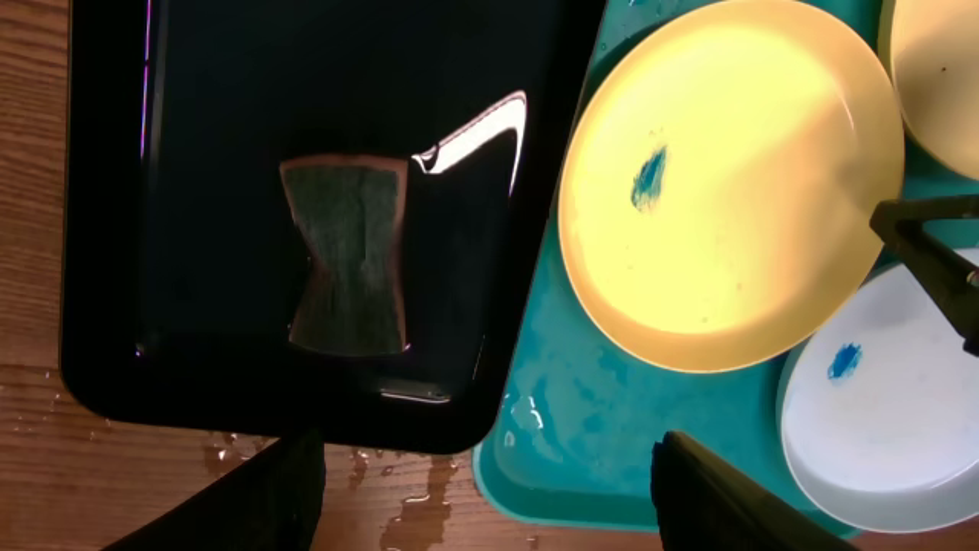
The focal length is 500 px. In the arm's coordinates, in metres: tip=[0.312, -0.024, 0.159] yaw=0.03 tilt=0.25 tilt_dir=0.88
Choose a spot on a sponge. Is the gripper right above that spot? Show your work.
Sponge: pixel (349, 253)
Going straight down, the gripper lands at: (436, 258)
Offset right in the picture ≈ -0.040 m
Offset up in the picture ≈ 0.009 m
Picture right, in the arm's axes = (cos(yaw), sin(yaw)) = (cos(0.03), sin(0.03)) = (1.000, 0.030)
Picture up, in the arm's axes = (-sin(yaw), cos(yaw)) = (-0.030, 1.000)
Move = offset right · picture right + offset up · picture up = -0.040 · (1.000, 0.030) + 0.009 · (-0.030, 1.000) = (-0.040, 0.008) m
Goal = tip + move = (0.312, -0.024) + (-0.040, 0.008) = (0.272, -0.016) m
Distance to move = √((-0.040)² + 0.008²) = 0.041 m
Lined up (within 0.02 m)? 0.041 ≥ 0.02, so no
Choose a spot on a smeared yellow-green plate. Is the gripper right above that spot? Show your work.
Smeared yellow-green plate: pixel (735, 199)
Going straight down, the gripper lands at: (436, 258)
Offset right in the picture ≈ 0.160 m
Offset up in the picture ≈ 0.028 m
Picture right, in the arm's axes = (cos(yaw), sin(yaw)) = (cos(0.03), sin(0.03)) = (1.000, 0.030)
Picture up, in the arm's axes = (-sin(yaw), cos(yaw)) = (-0.030, 1.000)
Move = offset right · picture right + offset up · picture up = 0.160 · (1.000, 0.030) + 0.028 · (-0.030, 1.000) = (0.159, 0.033) m
Goal = tip + move = (0.312, -0.024) + (0.159, 0.033) = (0.471, 0.009) m
Distance to move = √(0.159² + 0.033²) = 0.162 m
Lined up (within 0.02 m)? 0.162 ≥ 0.02, so no
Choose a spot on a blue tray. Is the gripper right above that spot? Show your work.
Blue tray: pixel (582, 414)
Going straight down, the gripper lands at: (436, 258)
Offset right in the picture ≈ 0.084 m
Offset up in the picture ≈ -0.099 m
Picture right, in the arm's axes = (cos(yaw), sin(yaw)) = (cos(0.03), sin(0.03)) = (1.000, 0.030)
Picture up, in the arm's axes = (-sin(yaw), cos(yaw)) = (-0.030, 1.000)
Move = offset right · picture right + offset up · picture up = 0.084 · (1.000, 0.030) + (-0.099) · (-0.030, 1.000) = (0.087, -0.096) m
Goal = tip + move = (0.312, -0.024) + (0.087, -0.096) = (0.399, -0.120) m
Distance to move = √(0.087² + (-0.096)²) = 0.130 m
Lined up (within 0.02 m)? 0.130 ≥ 0.02, so no
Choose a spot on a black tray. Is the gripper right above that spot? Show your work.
Black tray: pixel (214, 92)
Going straight down, the gripper lands at: (436, 258)
Offset right in the picture ≈ -0.096 m
Offset up in the picture ≈ 0.078 m
Picture right, in the arm's axes = (cos(yaw), sin(yaw)) = (cos(0.03), sin(0.03)) = (1.000, 0.030)
Picture up, in the arm's axes = (-sin(yaw), cos(yaw)) = (-0.030, 1.000)
Move = offset right · picture right + offset up · picture up = -0.096 · (1.000, 0.030) + 0.078 · (-0.030, 1.000) = (-0.098, 0.075) m
Goal = tip + move = (0.312, -0.024) + (-0.098, 0.075) = (0.214, 0.051) m
Distance to move = √((-0.098)² + 0.075²) = 0.123 m
Lined up (within 0.02 m)? 0.123 ≥ 0.02, so no
